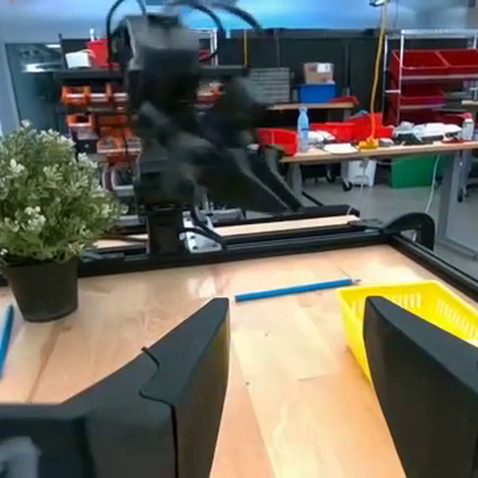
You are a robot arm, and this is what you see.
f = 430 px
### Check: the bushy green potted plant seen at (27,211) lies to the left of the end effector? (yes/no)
yes

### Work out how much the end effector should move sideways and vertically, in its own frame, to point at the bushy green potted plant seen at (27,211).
left: 0.241 metres / down: 0.068 metres

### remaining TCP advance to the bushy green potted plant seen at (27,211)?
approx. 0.314 metres

